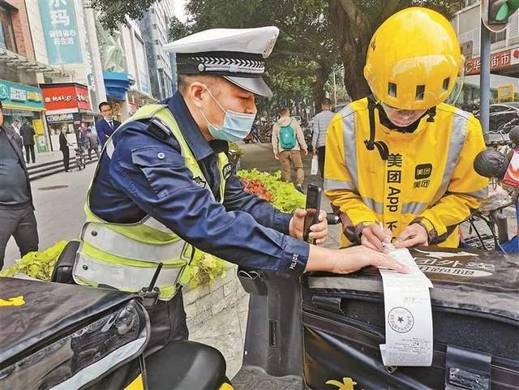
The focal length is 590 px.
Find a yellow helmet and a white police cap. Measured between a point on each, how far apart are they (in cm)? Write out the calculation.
Yellow helmet: at (413, 59), depth: about 146.5 cm
White police cap: at (228, 55), depth: about 140.2 cm
Offset across the image: about 45.8 cm
Depth offset = 146.5 - 140.2 = 6.3 cm
Total distance = sqrt(offset across the image^2 + depth offset^2) = sqrt(45.8^2 + 6.3^2) = 46.2 cm
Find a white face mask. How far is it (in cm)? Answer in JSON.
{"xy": [230, 124], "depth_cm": 149.3}
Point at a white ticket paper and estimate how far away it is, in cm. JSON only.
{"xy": [406, 314], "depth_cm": 109.2}
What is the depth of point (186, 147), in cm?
140.2
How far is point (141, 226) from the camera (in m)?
1.42
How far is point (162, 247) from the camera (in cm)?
147.7
